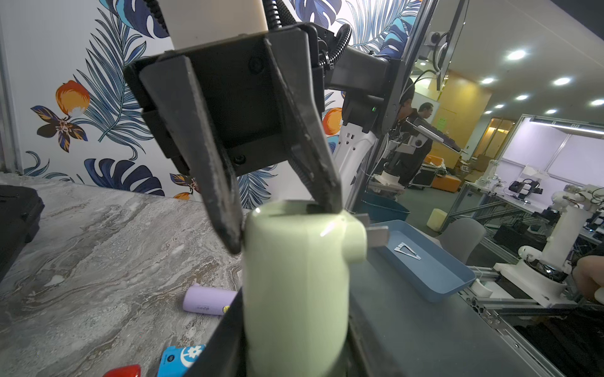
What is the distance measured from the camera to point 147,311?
0.34 m

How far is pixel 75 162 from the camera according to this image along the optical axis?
633mm

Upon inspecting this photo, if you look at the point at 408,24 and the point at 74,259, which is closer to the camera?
the point at 74,259

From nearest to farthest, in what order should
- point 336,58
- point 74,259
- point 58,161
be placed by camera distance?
point 336,58, point 74,259, point 58,161

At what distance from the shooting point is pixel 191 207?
614mm

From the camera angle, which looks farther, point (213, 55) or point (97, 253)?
point (97, 253)

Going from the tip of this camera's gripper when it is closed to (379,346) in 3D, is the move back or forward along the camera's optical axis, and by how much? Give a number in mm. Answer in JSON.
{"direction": "back", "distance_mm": 32}

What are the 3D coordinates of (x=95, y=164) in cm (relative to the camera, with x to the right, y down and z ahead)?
(-61.9, -4.0, 64.4)

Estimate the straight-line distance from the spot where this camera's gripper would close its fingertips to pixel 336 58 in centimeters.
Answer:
23.7

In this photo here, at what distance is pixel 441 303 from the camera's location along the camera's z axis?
0.56 meters

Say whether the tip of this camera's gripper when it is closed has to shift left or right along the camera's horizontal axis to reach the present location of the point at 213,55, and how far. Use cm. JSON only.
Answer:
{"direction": "left", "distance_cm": 4.0}

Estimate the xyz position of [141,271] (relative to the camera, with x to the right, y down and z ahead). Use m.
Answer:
(-0.293, 0.164, 0.395)

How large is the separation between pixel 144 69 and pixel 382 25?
73.1cm

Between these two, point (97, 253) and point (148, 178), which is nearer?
point (97, 253)

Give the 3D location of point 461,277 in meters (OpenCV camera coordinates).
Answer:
(0.483, 0.276, 0.623)

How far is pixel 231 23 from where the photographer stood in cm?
10.4

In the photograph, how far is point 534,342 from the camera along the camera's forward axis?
529mm

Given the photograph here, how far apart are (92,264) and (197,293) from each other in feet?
0.68

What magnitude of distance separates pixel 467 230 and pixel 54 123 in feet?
5.60

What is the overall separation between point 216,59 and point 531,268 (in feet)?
3.42

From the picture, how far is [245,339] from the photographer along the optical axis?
7.2 cm

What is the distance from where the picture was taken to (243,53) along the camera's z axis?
103 mm

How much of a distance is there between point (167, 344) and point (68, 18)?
71.4 centimetres

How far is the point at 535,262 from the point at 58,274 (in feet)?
4.04

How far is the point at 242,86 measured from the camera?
0.11 metres

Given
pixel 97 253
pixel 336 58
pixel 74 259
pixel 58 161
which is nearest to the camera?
pixel 336 58

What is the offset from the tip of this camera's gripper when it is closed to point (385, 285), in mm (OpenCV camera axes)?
(231, 215, 459)
